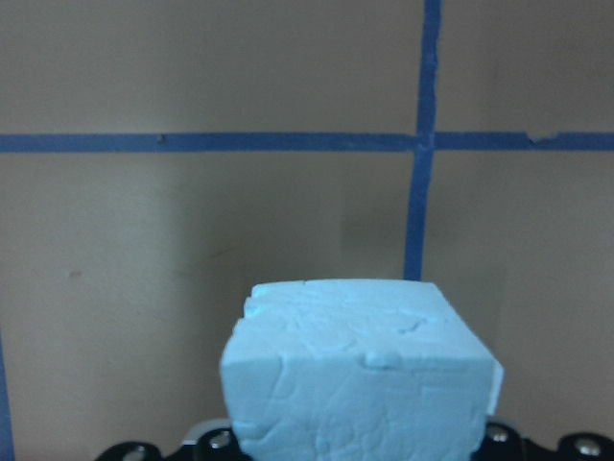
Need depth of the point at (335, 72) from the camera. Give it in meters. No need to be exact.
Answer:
0.23 m
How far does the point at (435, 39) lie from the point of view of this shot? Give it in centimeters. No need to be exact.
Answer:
23 cm
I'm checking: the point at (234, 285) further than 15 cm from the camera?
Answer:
Yes
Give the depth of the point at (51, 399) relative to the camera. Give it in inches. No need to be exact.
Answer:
10 in
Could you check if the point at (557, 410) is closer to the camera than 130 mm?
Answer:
No
